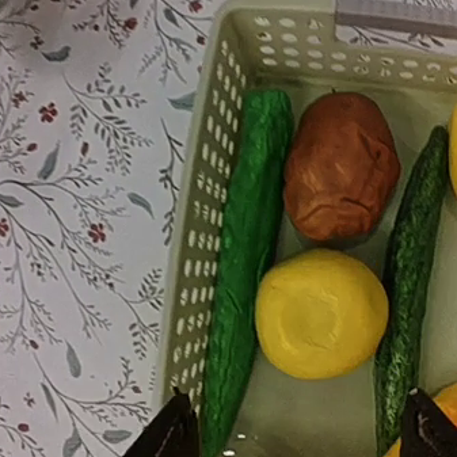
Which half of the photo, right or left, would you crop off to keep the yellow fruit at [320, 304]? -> Left.
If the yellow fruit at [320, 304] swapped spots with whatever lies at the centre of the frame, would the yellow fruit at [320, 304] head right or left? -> Left.
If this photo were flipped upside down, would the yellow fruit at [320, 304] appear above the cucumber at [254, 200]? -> Yes.
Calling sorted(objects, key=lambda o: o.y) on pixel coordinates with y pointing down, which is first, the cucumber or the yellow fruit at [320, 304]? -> The cucumber.
